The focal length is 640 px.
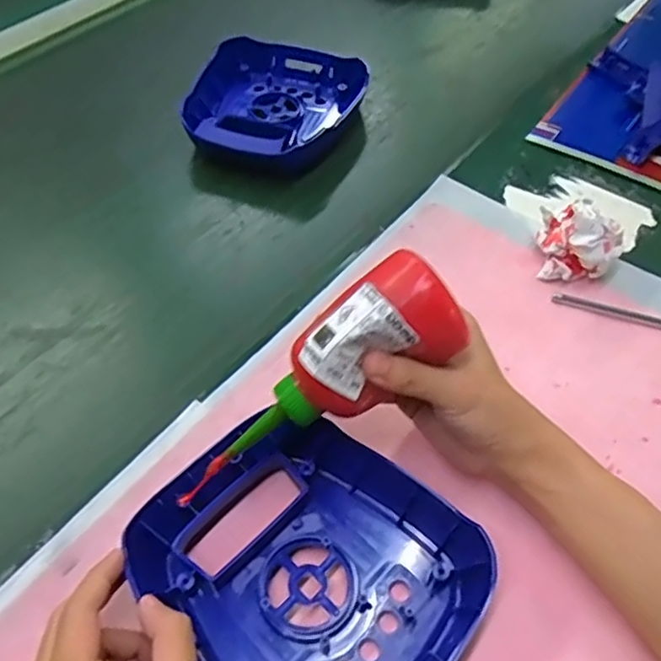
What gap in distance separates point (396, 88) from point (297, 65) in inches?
4.65

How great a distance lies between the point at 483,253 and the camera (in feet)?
1.80

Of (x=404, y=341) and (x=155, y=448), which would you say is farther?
(x=155, y=448)

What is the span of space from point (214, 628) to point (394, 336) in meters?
0.19

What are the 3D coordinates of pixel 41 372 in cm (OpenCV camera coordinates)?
(-21.6, 3.1, 48.1)

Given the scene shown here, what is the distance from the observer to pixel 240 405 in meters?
0.46

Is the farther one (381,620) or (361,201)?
(361,201)

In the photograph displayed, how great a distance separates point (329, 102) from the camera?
2.282 ft

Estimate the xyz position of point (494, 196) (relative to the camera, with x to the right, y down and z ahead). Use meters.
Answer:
(0.152, -0.124, 0.599)

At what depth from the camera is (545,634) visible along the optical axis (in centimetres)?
36.2

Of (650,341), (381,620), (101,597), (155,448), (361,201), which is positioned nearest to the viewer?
(101,597)

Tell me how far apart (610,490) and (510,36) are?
2.028 ft

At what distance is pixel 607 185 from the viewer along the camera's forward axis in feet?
2.00

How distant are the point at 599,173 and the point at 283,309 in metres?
0.34

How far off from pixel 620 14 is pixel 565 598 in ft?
2.41

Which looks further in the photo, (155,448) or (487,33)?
(487,33)

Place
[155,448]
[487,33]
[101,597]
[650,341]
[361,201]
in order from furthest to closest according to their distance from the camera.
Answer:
[487,33]
[361,201]
[650,341]
[155,448]
[101,597]

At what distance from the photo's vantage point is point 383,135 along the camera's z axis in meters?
0.68

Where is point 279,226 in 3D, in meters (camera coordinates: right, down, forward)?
(-0.047, -0.096, 0.591)

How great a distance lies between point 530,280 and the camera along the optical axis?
53.4 cm

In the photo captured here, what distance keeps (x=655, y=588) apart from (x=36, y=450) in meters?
0.40

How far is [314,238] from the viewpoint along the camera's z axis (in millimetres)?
594

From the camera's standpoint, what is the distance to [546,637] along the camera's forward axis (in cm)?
36.1
